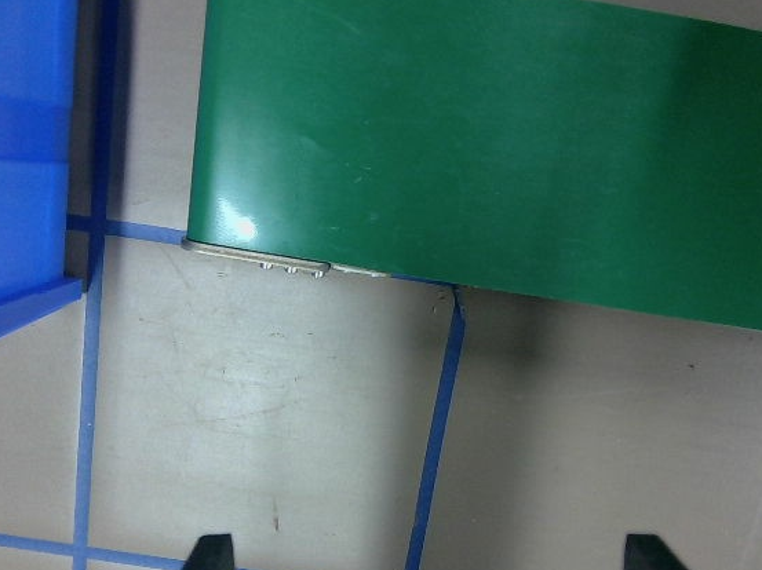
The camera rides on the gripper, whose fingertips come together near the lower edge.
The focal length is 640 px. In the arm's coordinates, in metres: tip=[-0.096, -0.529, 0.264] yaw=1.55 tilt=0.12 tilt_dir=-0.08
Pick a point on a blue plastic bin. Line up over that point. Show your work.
Blue plastic bin: pixel (10, 33)
Going straight down, the gripper lands at: (406, 315)
Error right in the image ≈ -0.196 m
Error up in the image ≈ 0.162 m
Image right, in the arm's axes = (cos(yaw), sin(yaw)) = (cos(1.55), sin(1.55)) = (0.021, 1.000)
Image up, in the arm's axes = (-sin(yaw), cos(yaw)) = (-1.000, 0.021)
Move = error right × image right + error up × image up = -0.196 × (0.021, 1.000) + 0.162 × (-1.000, 0.021) = (-0.166, -0.193) m
Goal = tip + move = (-0.096, -0.529) + (-0.166, -0.193) = (-0.262, -0.722) m
Distance to move = √((-0.166)² + (-0.193)²) = 0.255 m
Lined up before moving (within 0.02 m)? 0.255 ≥ 0.02, so no
